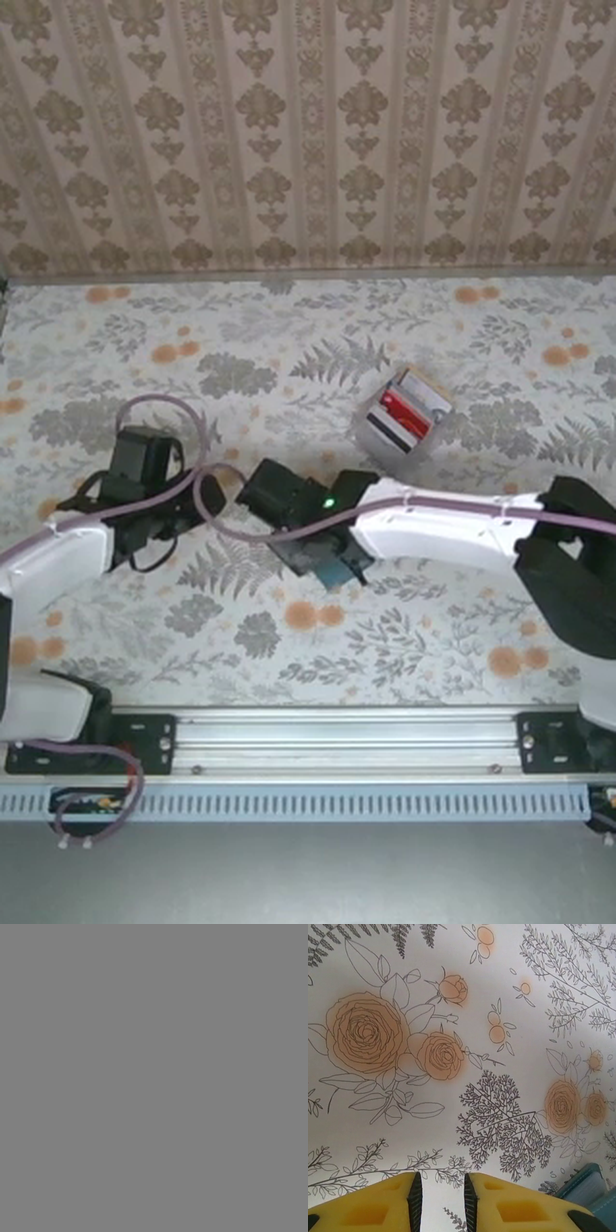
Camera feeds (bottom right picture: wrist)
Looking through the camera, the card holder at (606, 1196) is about 0.17 m away.
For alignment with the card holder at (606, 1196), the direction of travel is right.
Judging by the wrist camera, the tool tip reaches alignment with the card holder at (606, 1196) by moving down.
